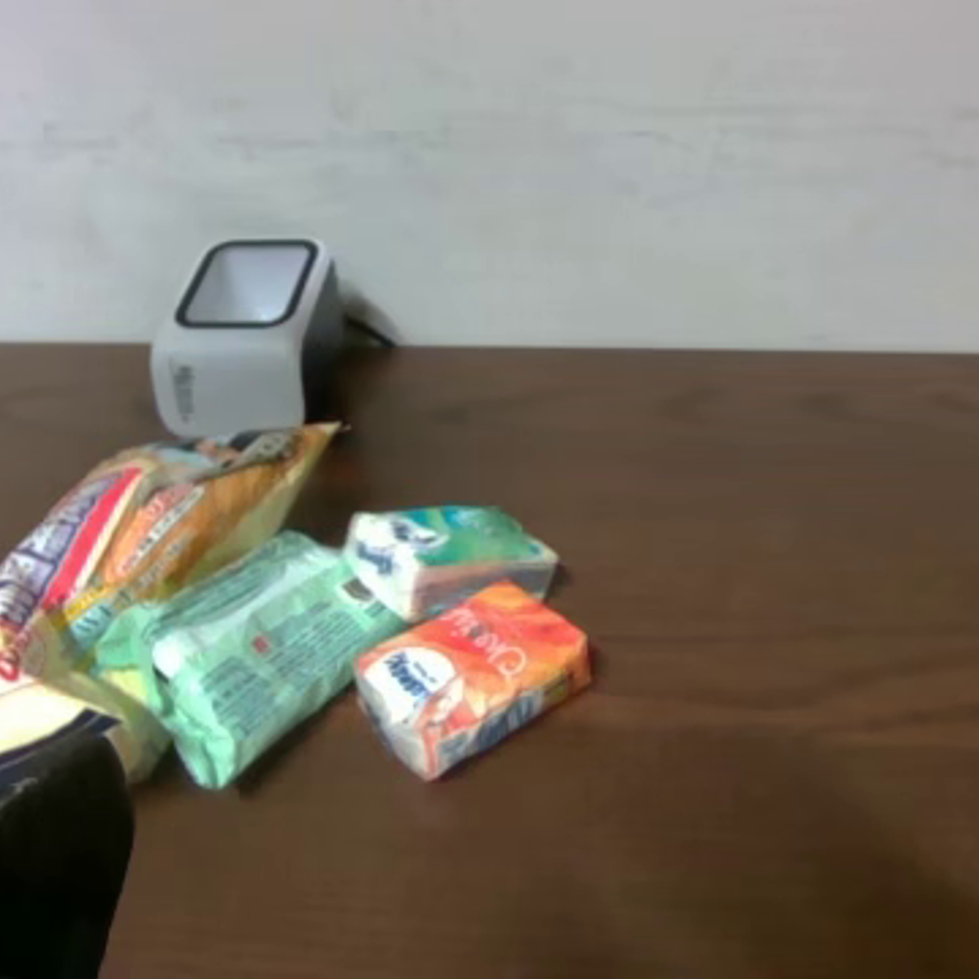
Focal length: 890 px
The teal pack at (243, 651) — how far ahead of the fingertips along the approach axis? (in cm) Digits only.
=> 18.0
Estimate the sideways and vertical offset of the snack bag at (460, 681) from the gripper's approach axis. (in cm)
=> left 3.4, down 11.2
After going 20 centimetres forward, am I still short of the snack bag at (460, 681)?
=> no
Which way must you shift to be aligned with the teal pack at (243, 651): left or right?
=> left
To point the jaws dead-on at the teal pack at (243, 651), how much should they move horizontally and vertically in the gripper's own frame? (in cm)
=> left 11.0, down 10.7
